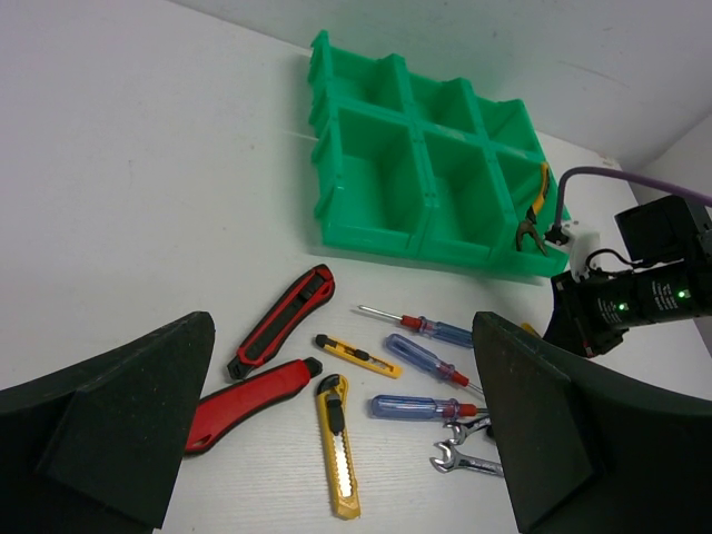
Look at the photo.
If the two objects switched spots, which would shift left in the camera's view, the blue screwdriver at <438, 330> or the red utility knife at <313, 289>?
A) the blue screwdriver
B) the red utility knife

A) the blue screwdriver

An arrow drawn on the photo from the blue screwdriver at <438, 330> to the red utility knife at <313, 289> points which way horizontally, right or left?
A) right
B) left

B) left

